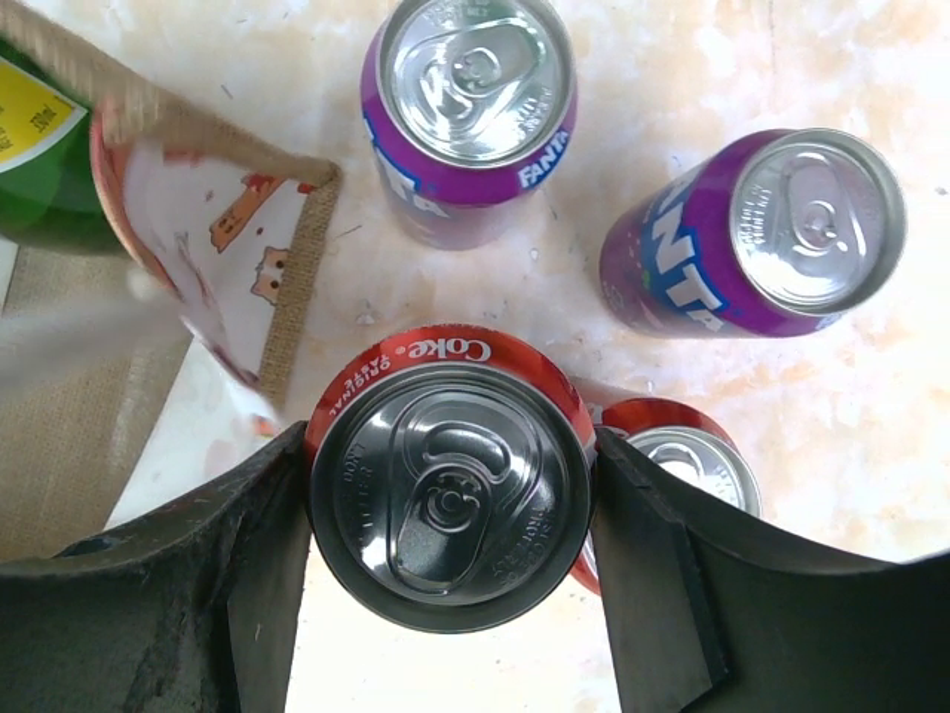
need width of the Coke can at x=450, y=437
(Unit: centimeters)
About 5 centimeters
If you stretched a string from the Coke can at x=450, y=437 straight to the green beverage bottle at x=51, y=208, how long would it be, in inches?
About 6 inches
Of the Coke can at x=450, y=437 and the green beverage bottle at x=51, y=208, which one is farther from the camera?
The green beverage bottle
